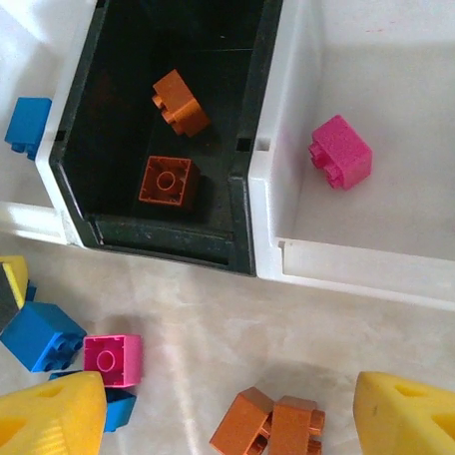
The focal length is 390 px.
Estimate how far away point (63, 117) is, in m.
0.229
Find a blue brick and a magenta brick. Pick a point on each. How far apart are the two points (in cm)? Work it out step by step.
Blue brick: at (28, 125), depth ≈ 30.2 cm
Magenta brick: at (339, 151), depth ≈ 21.9 cm
Offset in the image plane ≈ 22.1 cm
Depth offset = 30.2 - 21.9 = 8.3 cm
Distance = √(offset in the image plane² + depth offset²) = √(22.1² + 8.3²) = 23.6 cm
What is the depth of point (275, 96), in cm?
18.8
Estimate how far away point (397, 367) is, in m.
0.216
